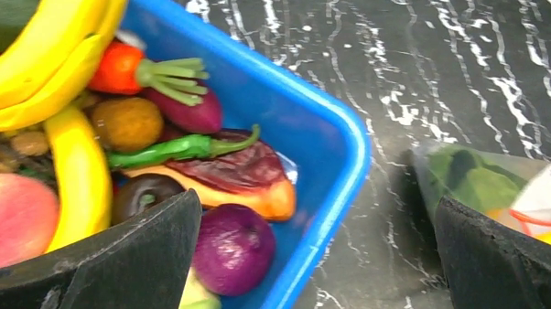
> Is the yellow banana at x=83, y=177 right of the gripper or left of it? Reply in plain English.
Easy: left.
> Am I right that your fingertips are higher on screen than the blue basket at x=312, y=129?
No.
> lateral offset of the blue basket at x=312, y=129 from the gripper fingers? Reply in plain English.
0.5 cm to the left.
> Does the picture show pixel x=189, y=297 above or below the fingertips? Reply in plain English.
In the picture, pixel x=189, y=297 is below the fingertips.
